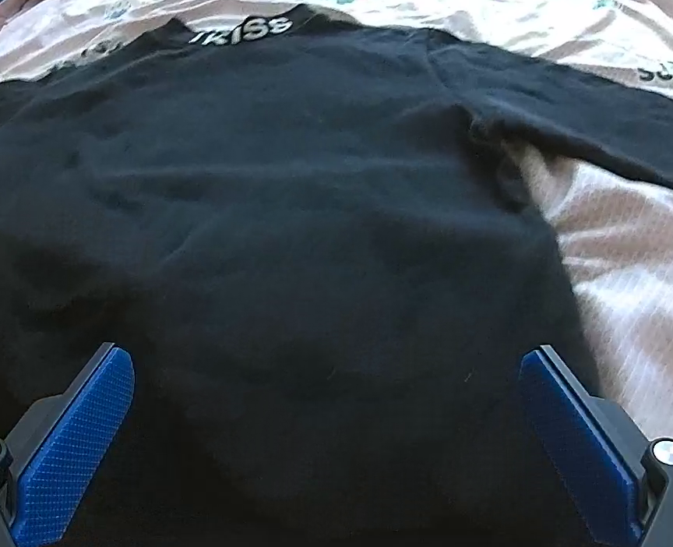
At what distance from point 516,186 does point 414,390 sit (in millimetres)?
129

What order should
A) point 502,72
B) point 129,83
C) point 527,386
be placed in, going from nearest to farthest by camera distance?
1. point 527,386
2. point 502,72
3. point 129,83

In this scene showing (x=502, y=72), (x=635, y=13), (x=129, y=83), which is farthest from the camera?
(x=635, y=13)

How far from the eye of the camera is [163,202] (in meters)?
0.26

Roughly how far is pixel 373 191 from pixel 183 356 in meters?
0.13

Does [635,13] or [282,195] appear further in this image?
[635,13]

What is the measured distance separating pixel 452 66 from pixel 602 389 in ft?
0.83

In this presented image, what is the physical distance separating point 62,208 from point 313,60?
221 millimetres

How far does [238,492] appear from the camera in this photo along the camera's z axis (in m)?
0.15

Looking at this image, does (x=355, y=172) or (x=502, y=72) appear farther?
(x=502, y=72)

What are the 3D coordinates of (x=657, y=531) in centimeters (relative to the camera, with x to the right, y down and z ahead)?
(4.6, 3.9, 5.0)

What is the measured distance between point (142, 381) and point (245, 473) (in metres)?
0.06

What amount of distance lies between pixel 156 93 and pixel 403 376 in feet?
0.98

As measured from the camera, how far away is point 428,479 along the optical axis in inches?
6.00

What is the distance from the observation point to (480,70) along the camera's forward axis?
32.1 cm

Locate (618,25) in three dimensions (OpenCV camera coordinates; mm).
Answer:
(292, -243, 377)

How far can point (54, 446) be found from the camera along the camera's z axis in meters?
0.07

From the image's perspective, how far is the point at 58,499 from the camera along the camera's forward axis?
71 mm

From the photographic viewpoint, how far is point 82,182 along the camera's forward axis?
0.27 m

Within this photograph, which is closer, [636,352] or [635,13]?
[636,352]

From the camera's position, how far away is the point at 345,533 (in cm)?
14.6

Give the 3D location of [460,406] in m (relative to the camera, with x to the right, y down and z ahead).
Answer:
(0.045, 0.049, 0.166)

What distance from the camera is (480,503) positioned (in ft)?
0.47
